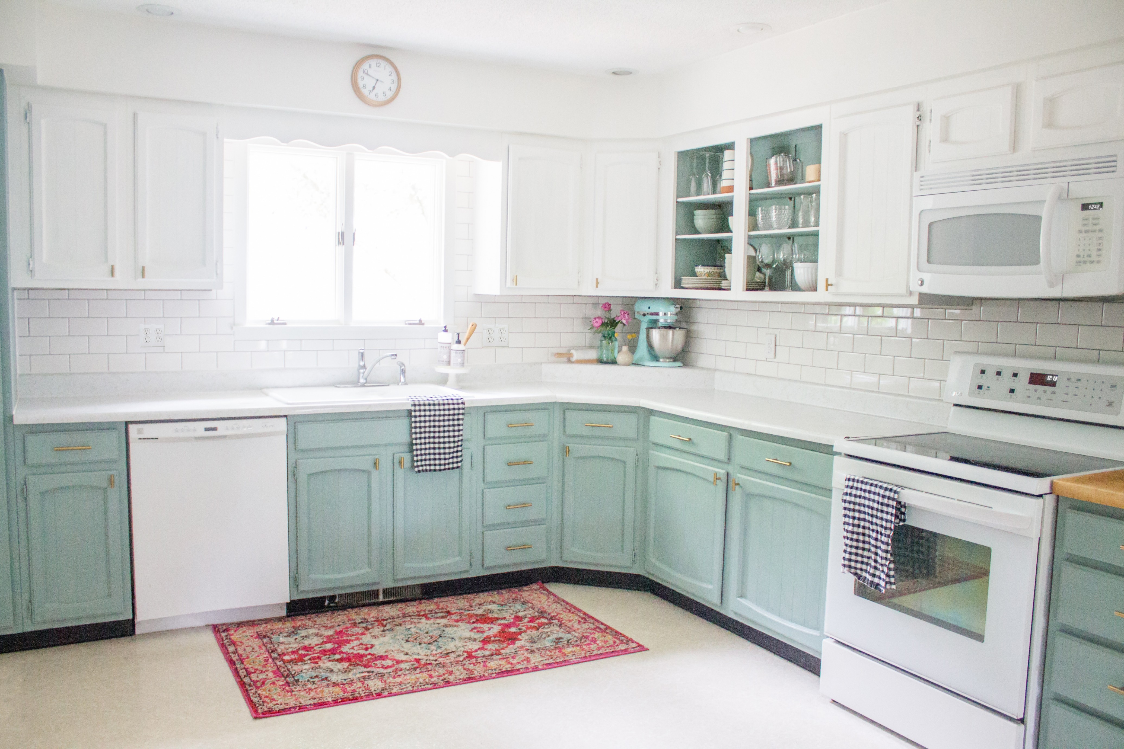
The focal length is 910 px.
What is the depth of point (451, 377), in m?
4.406
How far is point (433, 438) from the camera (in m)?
3.926
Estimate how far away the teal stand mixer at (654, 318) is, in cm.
465.6
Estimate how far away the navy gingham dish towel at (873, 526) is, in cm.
283.6
